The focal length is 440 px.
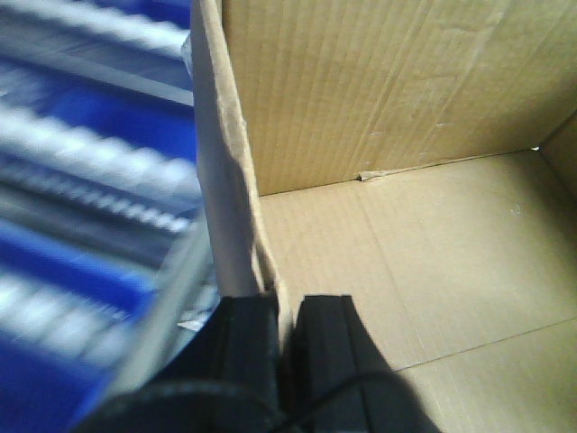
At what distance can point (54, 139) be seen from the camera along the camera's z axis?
418 millimetres

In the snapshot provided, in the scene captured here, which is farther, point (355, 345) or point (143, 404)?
point (355, 345)

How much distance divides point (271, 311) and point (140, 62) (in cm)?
43.7

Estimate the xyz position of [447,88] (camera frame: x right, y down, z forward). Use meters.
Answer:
(0.113, -0.072, 0.299)

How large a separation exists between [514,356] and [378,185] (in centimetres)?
15.6

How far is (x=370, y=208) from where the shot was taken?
357 mm

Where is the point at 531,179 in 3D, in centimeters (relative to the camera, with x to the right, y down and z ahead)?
(22.0, -1.5, 39.0)

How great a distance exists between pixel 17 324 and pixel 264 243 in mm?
282

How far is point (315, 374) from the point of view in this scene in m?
0.08

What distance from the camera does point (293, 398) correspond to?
0.09 metres

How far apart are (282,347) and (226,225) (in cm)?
7.1

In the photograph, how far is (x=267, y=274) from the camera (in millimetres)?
108

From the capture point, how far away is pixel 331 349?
8.7 centimetres

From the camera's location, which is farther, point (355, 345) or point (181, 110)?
point (181, 110)

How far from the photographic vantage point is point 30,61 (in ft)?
1.52

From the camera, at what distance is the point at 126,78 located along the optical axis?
18.08 inches

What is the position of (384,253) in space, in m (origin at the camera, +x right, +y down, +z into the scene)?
(0.081, 0.043, 0.337)

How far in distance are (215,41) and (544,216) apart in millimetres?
339

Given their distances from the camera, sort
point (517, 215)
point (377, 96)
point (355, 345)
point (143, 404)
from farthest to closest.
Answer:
1. point (517, 215)
2. point (377, 96)
3. point (355, 345)
4. point (143, 404)

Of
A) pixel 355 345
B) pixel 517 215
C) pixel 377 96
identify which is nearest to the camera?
pixel 355 345

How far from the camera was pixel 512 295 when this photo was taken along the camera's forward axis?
1.091 feet

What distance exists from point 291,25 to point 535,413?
0.29 metres

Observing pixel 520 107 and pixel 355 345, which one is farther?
pixel 520 107
